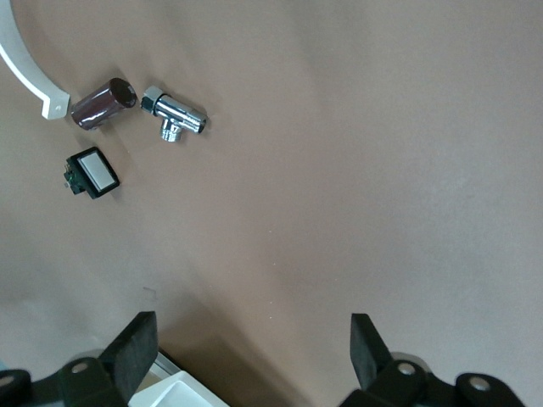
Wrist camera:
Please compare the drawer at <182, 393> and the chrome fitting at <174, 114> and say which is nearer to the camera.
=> the chrome fitting
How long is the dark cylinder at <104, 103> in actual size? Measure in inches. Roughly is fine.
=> 3 inches
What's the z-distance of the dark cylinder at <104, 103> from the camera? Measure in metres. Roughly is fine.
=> 0.30 metres
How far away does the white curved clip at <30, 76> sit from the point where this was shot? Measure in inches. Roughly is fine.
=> 13 inches
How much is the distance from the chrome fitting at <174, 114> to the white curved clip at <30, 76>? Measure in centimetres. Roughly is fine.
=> 16 centimetres
